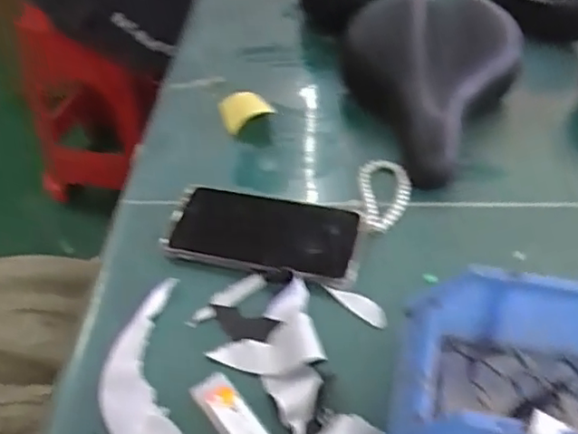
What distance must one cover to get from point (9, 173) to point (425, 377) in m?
1.696

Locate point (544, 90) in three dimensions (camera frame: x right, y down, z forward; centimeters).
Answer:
(28.0, -13.9, 69.2)

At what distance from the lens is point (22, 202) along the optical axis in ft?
6.174

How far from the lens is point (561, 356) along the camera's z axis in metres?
0.460

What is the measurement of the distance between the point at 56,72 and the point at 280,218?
1.169 metres

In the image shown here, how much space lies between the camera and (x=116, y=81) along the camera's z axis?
1.448m

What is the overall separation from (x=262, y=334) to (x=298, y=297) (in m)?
0.040

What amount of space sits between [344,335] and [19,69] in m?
1.377

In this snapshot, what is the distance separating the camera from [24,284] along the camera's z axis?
3.328ft

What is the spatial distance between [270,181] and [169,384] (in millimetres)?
231

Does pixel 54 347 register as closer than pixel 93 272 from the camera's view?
Yes

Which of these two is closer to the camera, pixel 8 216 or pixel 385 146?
pixel 385 146

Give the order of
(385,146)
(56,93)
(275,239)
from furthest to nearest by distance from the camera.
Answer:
1. (56,93)
2. (385,146)
3. (275,239)

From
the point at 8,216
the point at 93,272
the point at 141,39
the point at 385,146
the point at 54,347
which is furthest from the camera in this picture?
the point at 8,216

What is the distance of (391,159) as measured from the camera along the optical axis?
0.624 metres

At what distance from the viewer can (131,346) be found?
18.93 inches

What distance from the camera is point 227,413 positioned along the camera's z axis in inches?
16.83

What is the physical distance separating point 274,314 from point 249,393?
0.068 metres

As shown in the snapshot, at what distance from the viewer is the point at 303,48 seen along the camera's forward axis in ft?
2.776

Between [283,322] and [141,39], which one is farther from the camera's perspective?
[141,39]

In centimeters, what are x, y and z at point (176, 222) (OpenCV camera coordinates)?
(-10.1, 0.5, 56.7)

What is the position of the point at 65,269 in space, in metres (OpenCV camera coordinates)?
(-0.368, 0.087, 1.043)

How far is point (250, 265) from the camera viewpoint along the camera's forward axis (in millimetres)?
530
